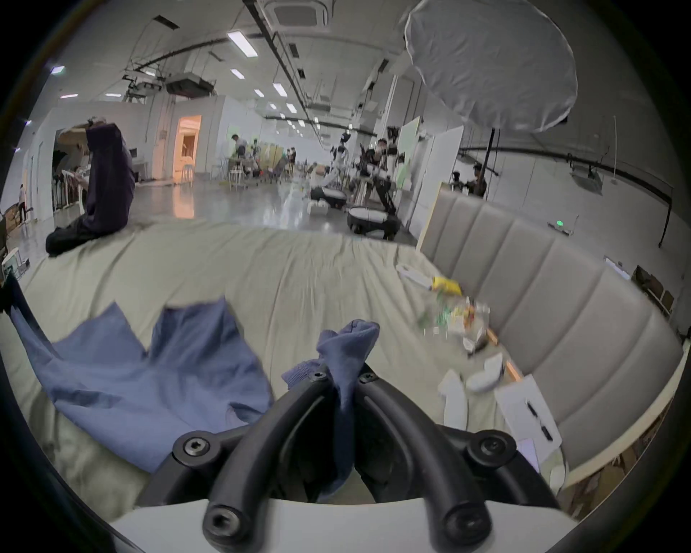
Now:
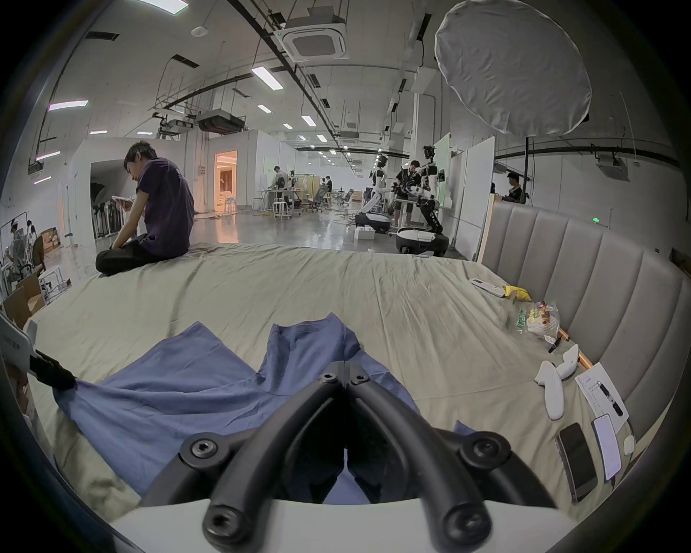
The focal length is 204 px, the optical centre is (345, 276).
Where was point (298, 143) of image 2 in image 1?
[267, 111]
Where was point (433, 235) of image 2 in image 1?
[385, 216]
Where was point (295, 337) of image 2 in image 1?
[183, 317]
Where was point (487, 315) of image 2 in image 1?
[400, 308]
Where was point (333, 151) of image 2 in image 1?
[301, 123]
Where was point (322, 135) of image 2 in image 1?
[292, 105]
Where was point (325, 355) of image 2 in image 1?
[204, 336]
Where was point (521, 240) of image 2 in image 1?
[460, 231]
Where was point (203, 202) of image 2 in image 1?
[162, 168]
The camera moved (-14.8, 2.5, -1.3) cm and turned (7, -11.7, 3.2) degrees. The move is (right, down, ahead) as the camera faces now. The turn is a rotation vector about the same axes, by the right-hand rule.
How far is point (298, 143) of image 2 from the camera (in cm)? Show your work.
In image 1: (267, 111)
Lens distortion: too large to triangulate
Estimated depth ≈ 636.2 cm
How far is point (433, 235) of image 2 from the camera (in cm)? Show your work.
In image 1: (385, 216)
Lens distortion: small
Corrected for the turn = (385, 216) rotated by (-7, 11.7, -3.2) degrees = (426, 236)
Shift in x = 426 - 433 = -7 px, too small to triangulate
Estimated depth ≈ 247.3 cm
